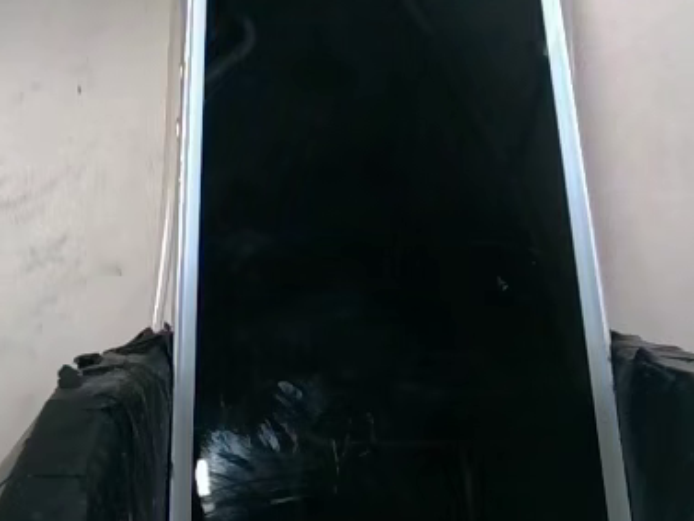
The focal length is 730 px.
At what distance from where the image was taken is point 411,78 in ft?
0.35

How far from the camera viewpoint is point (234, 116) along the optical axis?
0.10 meters

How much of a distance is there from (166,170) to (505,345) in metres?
0.06

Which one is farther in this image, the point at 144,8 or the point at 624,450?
the point at 144,8

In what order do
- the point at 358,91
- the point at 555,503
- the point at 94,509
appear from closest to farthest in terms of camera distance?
the point at 94,509 → the point at 555,503 → the point at 358,91

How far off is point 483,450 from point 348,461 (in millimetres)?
16

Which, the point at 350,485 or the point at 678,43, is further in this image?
the point at 678,43

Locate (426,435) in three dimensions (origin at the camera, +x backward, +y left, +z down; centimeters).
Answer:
(-8.9, -1.0, 2.2)

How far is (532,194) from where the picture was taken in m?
0.10

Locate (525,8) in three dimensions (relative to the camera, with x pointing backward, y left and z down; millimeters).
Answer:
(-111, -26, -37)

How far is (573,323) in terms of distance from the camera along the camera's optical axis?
0.308 ft

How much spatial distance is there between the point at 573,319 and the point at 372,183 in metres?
0.03

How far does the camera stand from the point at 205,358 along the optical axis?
0.09m

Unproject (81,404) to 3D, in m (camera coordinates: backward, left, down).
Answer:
(-0.073, 0.027, 0.015)

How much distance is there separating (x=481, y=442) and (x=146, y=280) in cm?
5.6

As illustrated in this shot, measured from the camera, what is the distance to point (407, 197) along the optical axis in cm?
10.1

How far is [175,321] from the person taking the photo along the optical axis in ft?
0.31

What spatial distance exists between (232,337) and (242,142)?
2.9cm

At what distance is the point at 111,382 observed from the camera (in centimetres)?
7.9

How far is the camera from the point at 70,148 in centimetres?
11.4

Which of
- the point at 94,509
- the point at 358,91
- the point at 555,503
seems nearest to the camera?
the point at 94,509

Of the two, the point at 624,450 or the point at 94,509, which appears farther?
the point at 624,450
